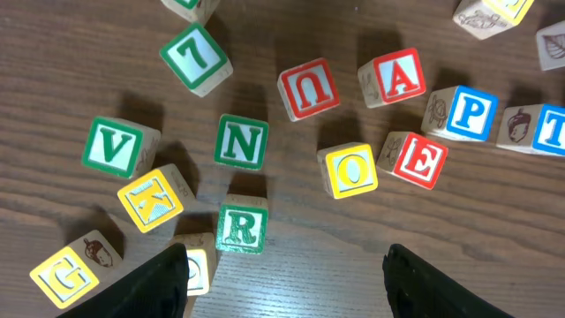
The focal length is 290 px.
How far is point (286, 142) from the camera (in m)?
0.206
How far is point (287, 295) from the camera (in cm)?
21.6
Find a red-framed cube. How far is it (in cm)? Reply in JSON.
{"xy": [306, 85], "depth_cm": 17.4}
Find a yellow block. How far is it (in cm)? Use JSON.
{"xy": [64, 277], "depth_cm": 17.2}
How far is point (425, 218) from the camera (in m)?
0.219
